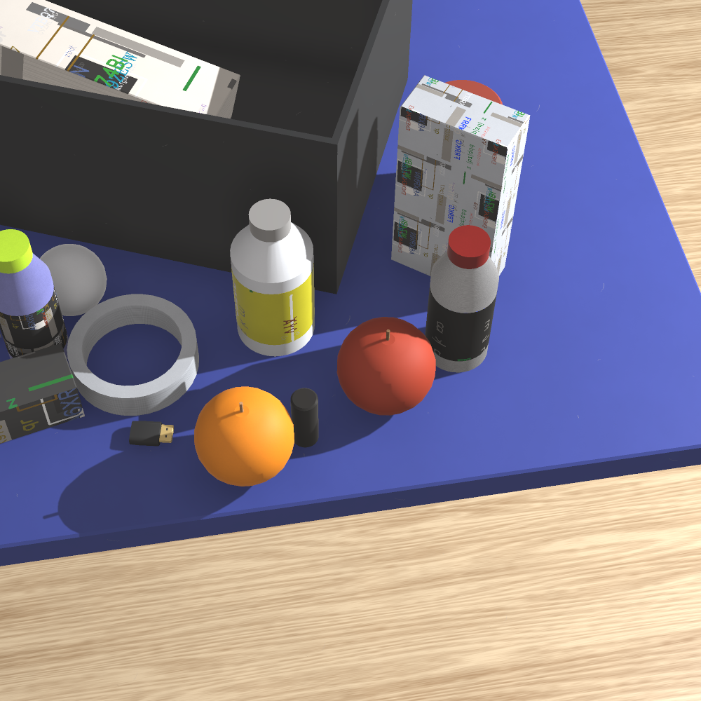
**Which would the camera see as farther away: the spot at [627, 231] or the cylinder at [305, 417]?**
spot at [627, 231]

**Relative to the camera, is the spot at [39, 295] farther off than the spot at [516, 221]? True or false?**
False

**What distance separates the ball at [76, 277] from the camera, in cm? Round it. Digits only.**
101

**Tell me how far into the scene the plug at [150, 433] sits, measured from the camera. In cm, please. Round it. Digits only.**
98

**Compute the depth of the spot at [22, 226] in camera coordinates. In cm, please. Round it. Digits only.**
110

